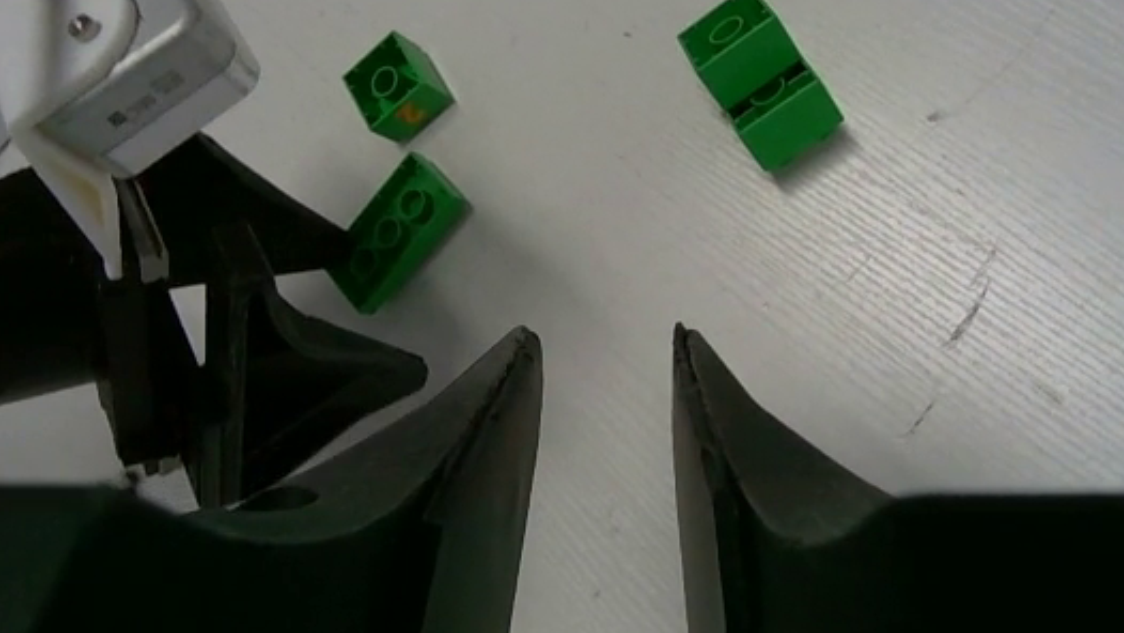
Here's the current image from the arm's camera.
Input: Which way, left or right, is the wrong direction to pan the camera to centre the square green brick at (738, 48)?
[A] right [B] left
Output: [B] left
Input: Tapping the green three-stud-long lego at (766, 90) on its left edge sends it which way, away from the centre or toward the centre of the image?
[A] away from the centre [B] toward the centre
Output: [A] away from the centre
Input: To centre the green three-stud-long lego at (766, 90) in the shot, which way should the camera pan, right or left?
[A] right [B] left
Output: [A] right
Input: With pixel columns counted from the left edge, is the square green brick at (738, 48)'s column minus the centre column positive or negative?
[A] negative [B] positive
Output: [B] positive
